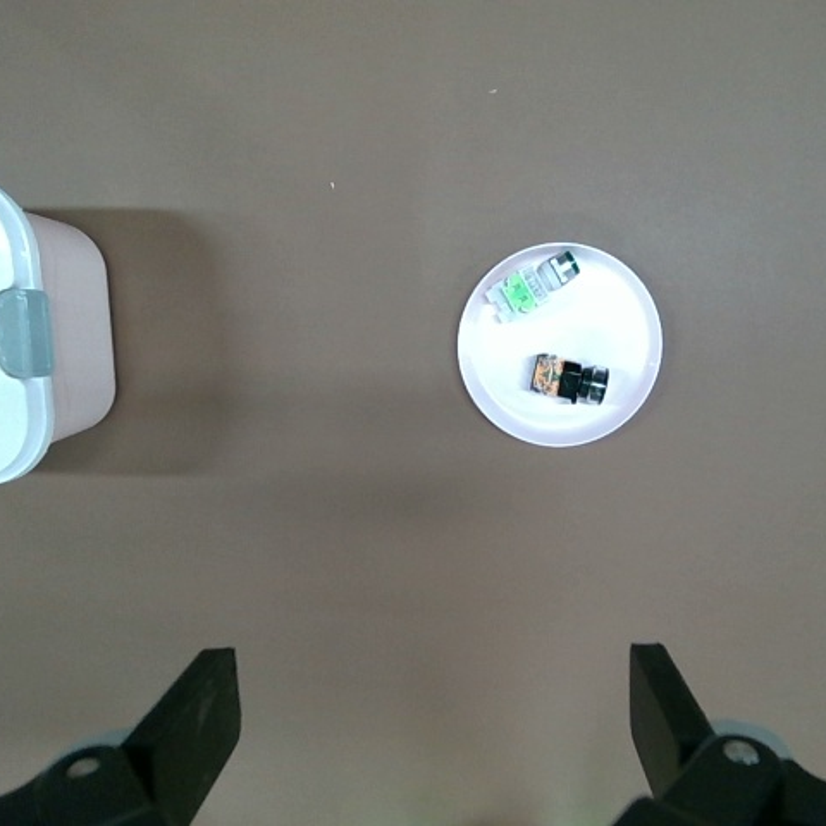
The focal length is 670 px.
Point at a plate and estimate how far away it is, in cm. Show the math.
Position in the image: (601, 322)
Edges: (458, 345), (661, 345)
Size in the image = 661 - 458 = 203 px
Physical size ≈ 18.5 cm
Distance = focal length · physical size / size in the image = 670 · 18.5 / 203 = 61.1 cm
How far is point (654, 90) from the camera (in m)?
0.579
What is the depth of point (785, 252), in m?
0.594
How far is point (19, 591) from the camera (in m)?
0.698
